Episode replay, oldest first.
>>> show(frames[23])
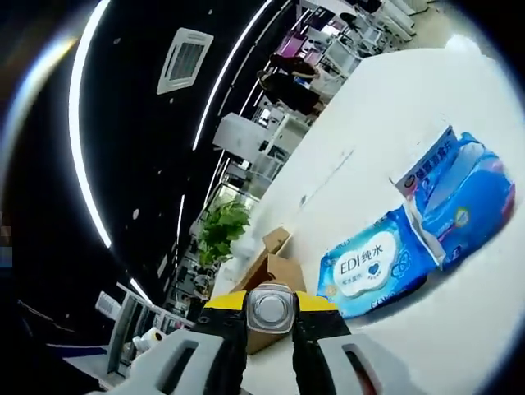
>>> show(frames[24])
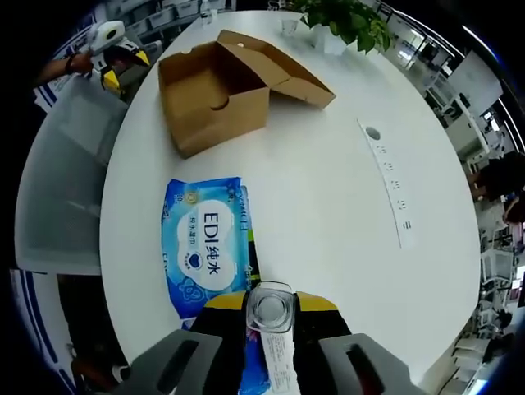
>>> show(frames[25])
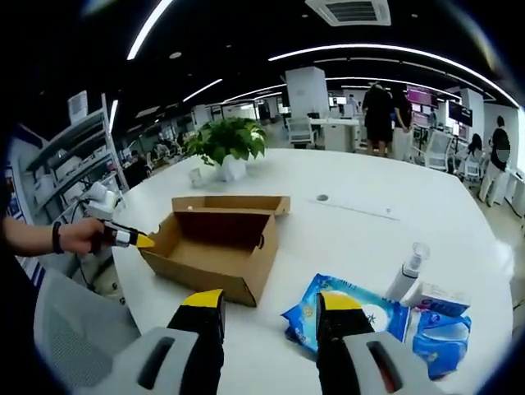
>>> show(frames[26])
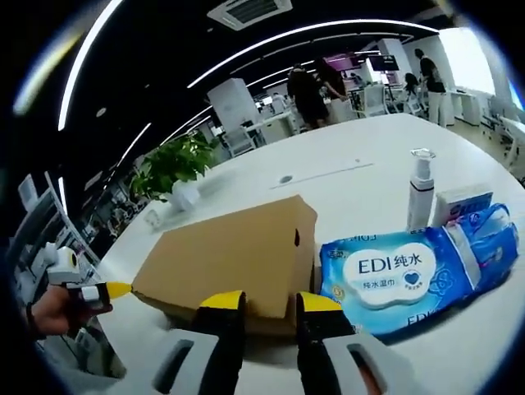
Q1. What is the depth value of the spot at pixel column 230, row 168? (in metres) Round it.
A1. 0.9

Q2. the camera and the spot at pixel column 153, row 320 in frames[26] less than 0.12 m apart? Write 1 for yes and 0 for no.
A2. 0

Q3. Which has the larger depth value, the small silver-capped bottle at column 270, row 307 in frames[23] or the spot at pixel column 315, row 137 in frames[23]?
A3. spot at pixel column 315, row 137 in frames[23]

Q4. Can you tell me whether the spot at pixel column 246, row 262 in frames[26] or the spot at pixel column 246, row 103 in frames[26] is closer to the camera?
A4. spot at pixel column 246, row 262 in frames[26]

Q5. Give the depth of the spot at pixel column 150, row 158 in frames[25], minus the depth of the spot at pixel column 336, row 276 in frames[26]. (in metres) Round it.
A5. 4.2

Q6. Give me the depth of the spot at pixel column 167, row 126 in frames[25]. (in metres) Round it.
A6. 4.6

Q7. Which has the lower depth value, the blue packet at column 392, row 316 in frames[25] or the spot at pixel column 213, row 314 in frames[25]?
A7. spot at pixel column 213, row 314 in frames[25]

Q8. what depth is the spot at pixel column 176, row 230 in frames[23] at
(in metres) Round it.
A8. 4.8

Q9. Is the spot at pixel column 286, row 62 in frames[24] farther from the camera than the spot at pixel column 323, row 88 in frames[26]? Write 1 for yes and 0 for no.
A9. 0

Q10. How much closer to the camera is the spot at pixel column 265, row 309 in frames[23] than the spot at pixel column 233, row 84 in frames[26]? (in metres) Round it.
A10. 4.1

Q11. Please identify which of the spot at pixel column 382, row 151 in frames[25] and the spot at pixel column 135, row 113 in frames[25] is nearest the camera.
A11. spot at pixel column 382, row 151 in frames[25]

